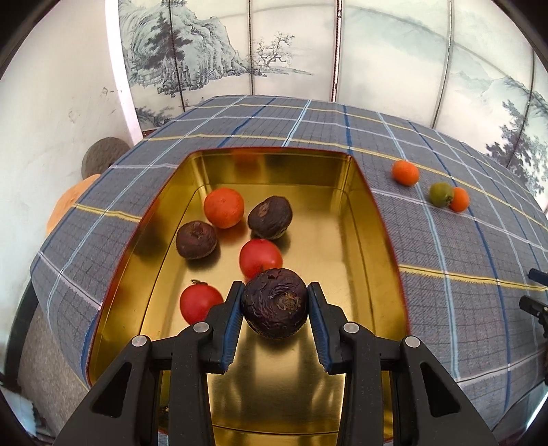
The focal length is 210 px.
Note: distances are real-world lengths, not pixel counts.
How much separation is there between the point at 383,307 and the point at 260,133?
0.34m

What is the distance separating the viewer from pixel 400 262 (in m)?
0.17

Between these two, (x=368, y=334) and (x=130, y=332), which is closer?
(x=368, y=334)

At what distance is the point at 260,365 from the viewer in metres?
0.12

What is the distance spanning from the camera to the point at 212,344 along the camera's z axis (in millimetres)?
68

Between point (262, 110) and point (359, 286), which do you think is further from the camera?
point (262, 110)

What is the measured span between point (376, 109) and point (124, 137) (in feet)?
5.71

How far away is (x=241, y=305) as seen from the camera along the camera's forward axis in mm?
104

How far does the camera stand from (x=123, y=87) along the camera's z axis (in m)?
1.00

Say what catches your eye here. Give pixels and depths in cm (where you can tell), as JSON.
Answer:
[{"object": "orange cushion", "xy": [69, 202]}, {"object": "gold toffee tin", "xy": [373, 220], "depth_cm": 14.8}, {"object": "green tomato", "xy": [441, 194], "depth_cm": 20.5}, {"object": "dark wrinkled passion fruit", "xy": [275, 303], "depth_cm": 10.3}, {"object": "white wall", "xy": [51, 103]}]

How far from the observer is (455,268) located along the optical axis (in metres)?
0.16

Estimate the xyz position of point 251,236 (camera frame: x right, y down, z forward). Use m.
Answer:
(-0.021, 0.004, 0.192)

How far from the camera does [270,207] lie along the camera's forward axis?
0.18m

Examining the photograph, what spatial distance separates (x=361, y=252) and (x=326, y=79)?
0.90 metres

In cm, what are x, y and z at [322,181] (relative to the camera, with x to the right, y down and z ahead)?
(5.3, -5.7, 22.9)

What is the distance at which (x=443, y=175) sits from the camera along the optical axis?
0.28 m

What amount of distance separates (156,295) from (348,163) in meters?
0.22

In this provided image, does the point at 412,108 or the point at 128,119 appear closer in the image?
the point at 412,108
